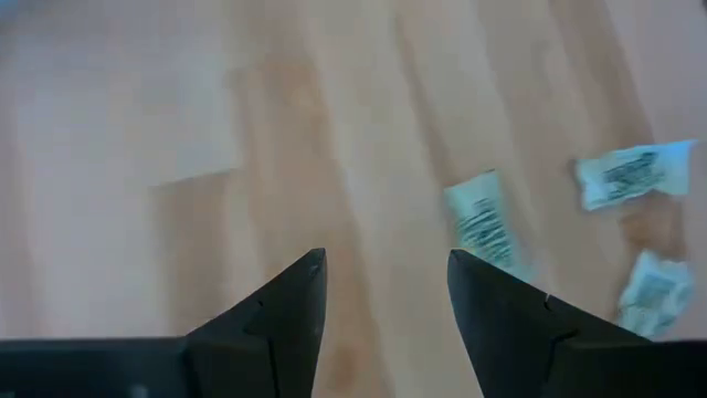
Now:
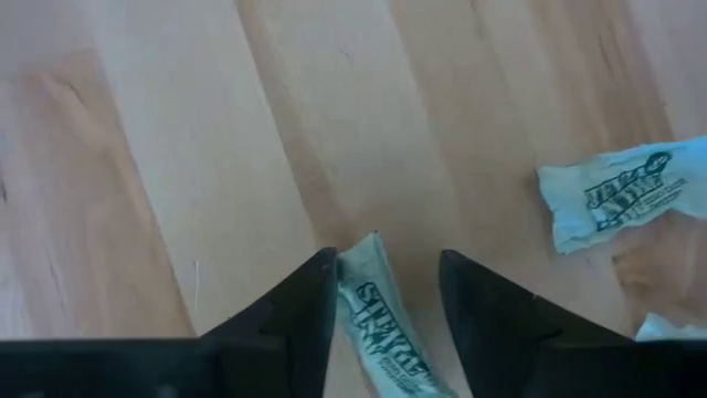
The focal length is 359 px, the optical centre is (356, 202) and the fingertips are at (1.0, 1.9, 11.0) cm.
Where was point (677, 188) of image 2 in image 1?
[659, 177]
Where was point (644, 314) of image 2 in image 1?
[640, 249]
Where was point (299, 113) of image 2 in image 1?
[435, 111]
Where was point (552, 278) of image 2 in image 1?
[582, 228]
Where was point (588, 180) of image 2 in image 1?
[605, 166]
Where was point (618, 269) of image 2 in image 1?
[623, 227]
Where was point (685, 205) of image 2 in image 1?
[662, 186]
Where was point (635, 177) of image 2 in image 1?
[634, 168]
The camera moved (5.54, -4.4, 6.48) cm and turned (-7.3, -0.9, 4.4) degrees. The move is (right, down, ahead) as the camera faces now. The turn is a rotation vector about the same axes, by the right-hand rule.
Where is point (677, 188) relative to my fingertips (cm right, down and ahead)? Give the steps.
Same point in image 1: (659, 177)
Lens distortion: small
Corrected for the turn = (659, 177) rotated by (7.3, 0.9, -4.4) degrees = (671, 105)
Shift in y = 105 - 188 = -83 px
Pixels from centre = 105 - 202 = -97 px
Depth = (focal length * move down - pixels from centre * move ahead) / shift = (359 * (-4.4) - (-97) * 6.48) / (-83) = (-1579.6 - (-628.56)) / (-83) = -951.04 / (-83) = 11.5 cm
Right of the camera = (x - centre x) * depth / focal length = (677 - 356) * 11.5 / 359 = 10.3 cm
Down from the camera = (y - centre y) * depth / focal length = (188 - 202) * 11.5 / 359 = -0.4 cm
Offset = (right, down, depth) - fingertips = (10.3, -0.4, 11.5) - (1.0, 1.9, 11.0) = (9.3, -2.3, 0.5) cm
Between the fingers? no
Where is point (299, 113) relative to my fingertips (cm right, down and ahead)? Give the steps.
Same point in image 1: (435, 111)
Lens distortion: small
Corrected for the turn = (435, 111) rotated by (7.3, 0.9, -4.4) degrees = (435, 54)
Shift in x = 435 - 299 = 136 px
Pixels from centre = 435 - 356 = 79 px
Depth = (focal length * move right - pixels from centre * move ahead) / shift = (359 * 5.54 - 79 * 6.48) / 136 = (1988.86 - 511.92) / 136 = 1476.94 / 136 = 10.9 cm
Right of the camera = (x - centre x) * depth / focal length = (299 - 356) * 10.9 / 359 = -1.7 cm
Down from the camera = (y - centre y) * depth / focal length = (113 - 202) * 10.9 / 359 = -2.7 cm
Offset = (right, down, depth) - fingertips = (-1.7, -2.7, 10.9) - (1.0, 1.9, 11.0) = (-2.7, -4.6, -0.1) cm
Between the fingers? no
